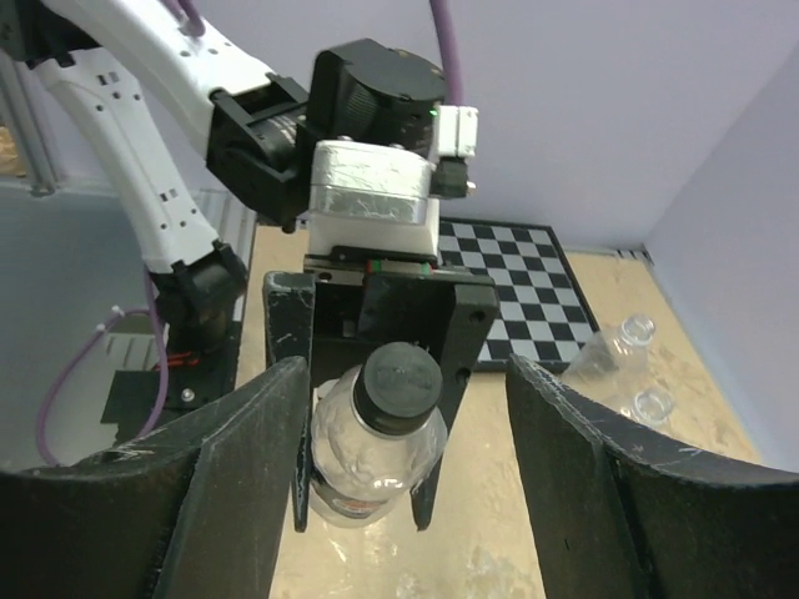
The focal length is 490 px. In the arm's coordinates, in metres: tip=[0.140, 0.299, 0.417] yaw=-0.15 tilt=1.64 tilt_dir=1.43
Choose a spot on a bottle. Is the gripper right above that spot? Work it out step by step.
Bottle: at (378, 429)
Going straight down, the gripper lands at: (385, 422)
Offset right in the picture ≈ -0.001 m
Offset up in the picture ≈ 0.001 m
Picture right, in the arm's axes = (cos(yaw), sin(yaw)) = (cos(-0.15), sin(-0.15)) = (0.989, -0.149)
Picture up, in the arm's axes = (-sin(yaw), cos(yaw)) = (0.149, 0.989)
Move = offset right * picture right + offset up * picture up = -0.001 * (0.989, -0.149) + 0.001 * (0.149, 0.989) = (-0.001, 0.001) m
Goal = tip + move = (0.140, 0.299) + (-0.001, 0.001) = (0.139, 0.300) m
Distance to move = sqrt((-0.001)^2 + 0.001^2) = 0.001 m
Lined up (within 0.02 m)? 0.001 < 0.02, so yes
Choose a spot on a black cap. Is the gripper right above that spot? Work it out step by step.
Black cap: at (401, 381)
Going straight down, the gripper lands at: (385, 422)
Offset right in the picture ≈ 0.004 m
Offset up in the picture ≈ 0.010 m
Picture right, in the arm's axes = (cos(yaw), sin(yaw)) = (cos(-0.15), sin(-0.15)) = (0.989, -0.149)
Picture up, in the arm's axes = (-sin(yaw), cos(yaw)) = (0.149, 0.989)
Move = offset right * picture right + offset up * picture up = 0.004 * (0.989, -0.149) + 0.010 * (0.149, 0.989) = (0.005, 0.009) m
Goal = tip + move = (0.140, 0.299) + (0.005, 0.009) = (0.145, 0.308) m
Distance to move = sqrt(0.005^2 + 0.009^2) = 0.010 m
Lined up (within 0.02 m)? 0.010 < 0.02, so yes
